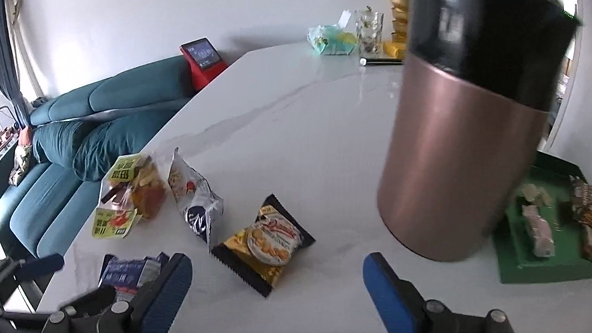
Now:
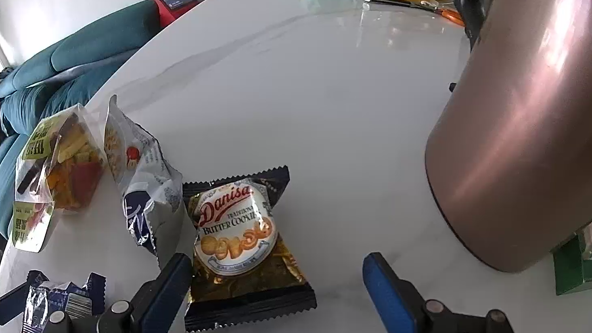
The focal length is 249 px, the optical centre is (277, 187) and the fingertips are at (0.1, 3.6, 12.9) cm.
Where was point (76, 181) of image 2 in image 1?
[149, 200]
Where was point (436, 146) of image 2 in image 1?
[385, 184]
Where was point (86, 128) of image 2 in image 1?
[156, 166]
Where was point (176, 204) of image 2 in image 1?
[222, 211]
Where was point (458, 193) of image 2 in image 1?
[395, 214]
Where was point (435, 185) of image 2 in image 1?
[382, 212]
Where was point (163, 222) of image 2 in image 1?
[215, 220]
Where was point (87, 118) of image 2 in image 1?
[156, 159]
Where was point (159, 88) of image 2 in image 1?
[202, 143]
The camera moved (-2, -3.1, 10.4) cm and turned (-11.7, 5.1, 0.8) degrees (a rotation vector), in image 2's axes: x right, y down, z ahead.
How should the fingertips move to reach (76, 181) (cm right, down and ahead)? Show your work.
In image 1: (149, 200)
Lens distortion: too large to triangulate
Estimated depth ≈ 14.5 cm
Right of the camera ≈ -15.5 cm
Down from the camera ≈ -0.5 cm
Offset = (right, down, depth) - fingertips = (-15.5, -0.5, 14.5) - (0.1, 3.6, 12.9) = (-15.6, -4.1, 1.6) cm
Between the fingers? no
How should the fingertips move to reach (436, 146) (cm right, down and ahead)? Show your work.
In image 1: (385, 184)
Lens distortion: too large to triangulate
Estimated depth ≈ 14.5 cm
Right of the camera ≈ 11.0 cm
Down from the camera ≈ -2.8 cm
Offset = (right, down, depth) - fingertips = (11.0, -2.8, 14.5) - (0.1, 3.6, 12.9) = (10.9, -6.4, 1.6) cm
Between the fingers? no
